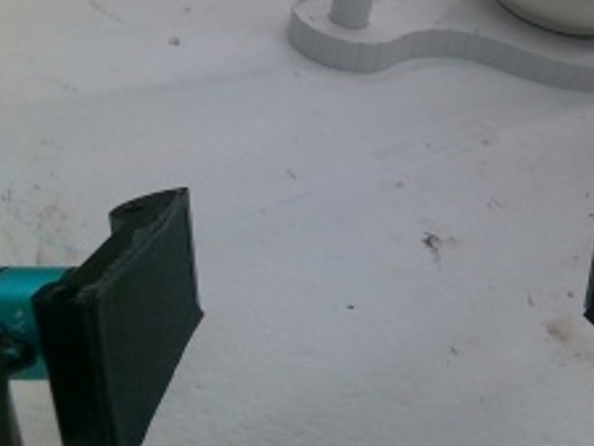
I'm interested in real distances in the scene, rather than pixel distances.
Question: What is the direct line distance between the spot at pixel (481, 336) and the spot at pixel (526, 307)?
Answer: My estimate is 2.4 cm.

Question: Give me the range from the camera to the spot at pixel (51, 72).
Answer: Close to 24.4 cm.

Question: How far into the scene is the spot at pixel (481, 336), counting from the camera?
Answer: Depth: 17.7 cm.

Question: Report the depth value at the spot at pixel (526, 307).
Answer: 18.8 cm, roughly.

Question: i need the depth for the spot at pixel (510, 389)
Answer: It's roughly 16.5 cm from the lens.

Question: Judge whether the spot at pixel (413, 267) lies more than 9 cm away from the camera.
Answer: yes

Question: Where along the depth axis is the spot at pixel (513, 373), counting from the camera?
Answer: The camera is 16.9 cm from the spot at pixel (513, 373).

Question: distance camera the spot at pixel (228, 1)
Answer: 31.2 cm or so.

